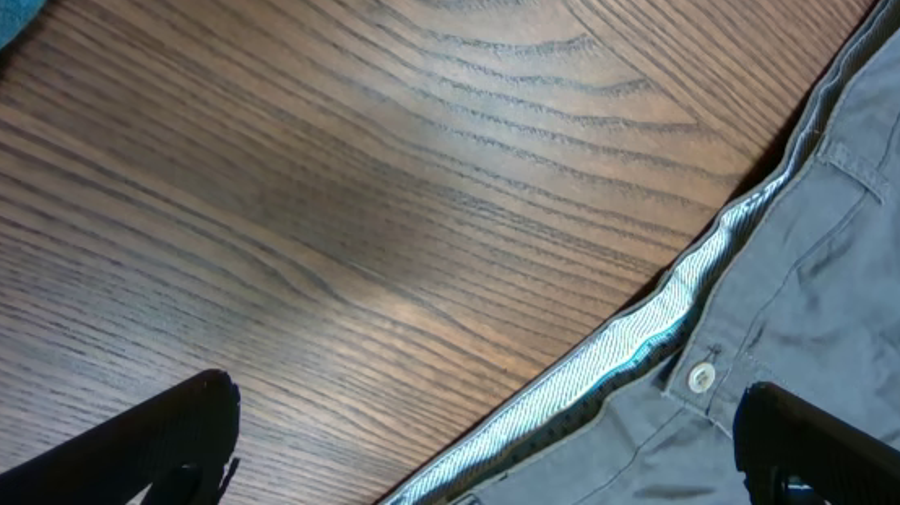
Q1. How far is the grey shorts at column 843, row 301 beyond where the jaws currently end, along the gripper axis in mm?
A1. 157 mm

Q2. Tell me the sideways distance I'd have to cover to line up with the grey shorts at column 843, row 301. Use mm.
A2. 186 mm to the right

